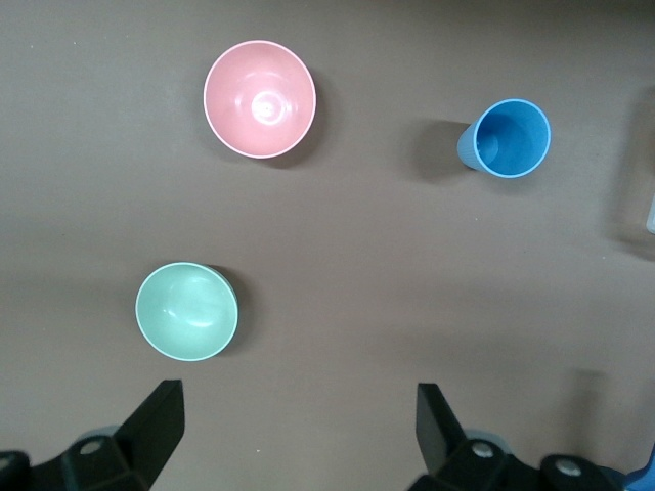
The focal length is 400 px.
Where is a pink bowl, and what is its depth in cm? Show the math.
Pixel: (260, 92)
Edges: (219, 58), (300, 140)
Apparent size = √((300 - 219)² + (140 - 58)²) = 115 px
Actual size ≈ 13.5 cm
Distance = focal length · actual size / apparent size = 400 · 13.5 / 115 = 47.0 cm
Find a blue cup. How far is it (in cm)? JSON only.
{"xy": [506, 143], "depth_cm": 50.5}
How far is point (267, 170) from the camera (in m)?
0.538
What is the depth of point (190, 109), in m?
0.527
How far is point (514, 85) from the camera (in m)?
0.515
